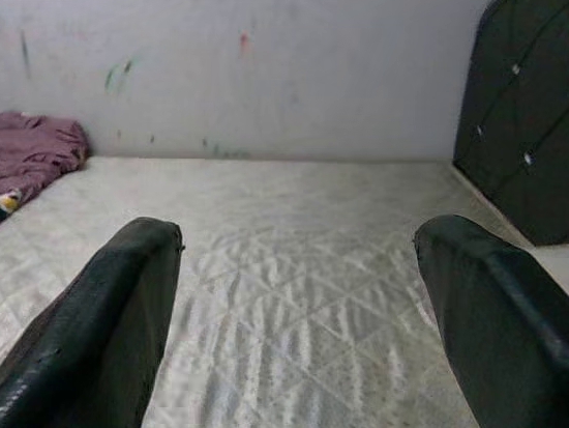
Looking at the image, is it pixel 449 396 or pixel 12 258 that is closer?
pixel 449 396

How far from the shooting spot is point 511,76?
103.1 centimetres

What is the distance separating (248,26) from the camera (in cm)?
126.2

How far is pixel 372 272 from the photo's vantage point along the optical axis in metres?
0.841

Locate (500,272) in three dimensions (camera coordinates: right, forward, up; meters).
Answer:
(0.037, 0.073, -0.010)

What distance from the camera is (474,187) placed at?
1.196 meters

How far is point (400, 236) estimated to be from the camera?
96.4cm

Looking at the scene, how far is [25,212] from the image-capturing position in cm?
106.0

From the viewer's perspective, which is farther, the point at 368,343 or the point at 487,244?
the point at 368,343

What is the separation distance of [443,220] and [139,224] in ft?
0.231

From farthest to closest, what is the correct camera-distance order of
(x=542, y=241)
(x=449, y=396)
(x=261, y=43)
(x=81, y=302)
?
(x=261, y=43) → (x=542, y=241) → (x=449, y=396) → (x=81, y=302)

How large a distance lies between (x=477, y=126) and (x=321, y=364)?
88.9 cm

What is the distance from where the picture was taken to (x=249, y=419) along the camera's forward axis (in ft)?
1.786

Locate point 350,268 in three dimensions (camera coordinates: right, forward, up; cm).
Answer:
(13.2, 85.1, -11.0)

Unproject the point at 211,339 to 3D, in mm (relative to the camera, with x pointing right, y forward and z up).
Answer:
(-116, 668, -198)

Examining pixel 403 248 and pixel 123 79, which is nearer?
pixel 403 248

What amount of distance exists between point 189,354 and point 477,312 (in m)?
0.620

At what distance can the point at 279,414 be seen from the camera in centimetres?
55.2

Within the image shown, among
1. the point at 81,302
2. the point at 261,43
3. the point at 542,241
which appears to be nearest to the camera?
the point at 81,302

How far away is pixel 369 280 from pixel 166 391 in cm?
42.1

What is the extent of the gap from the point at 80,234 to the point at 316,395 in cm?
66.9

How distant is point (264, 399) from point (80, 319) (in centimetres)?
56.3

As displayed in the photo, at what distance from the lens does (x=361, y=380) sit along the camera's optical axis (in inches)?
23.79
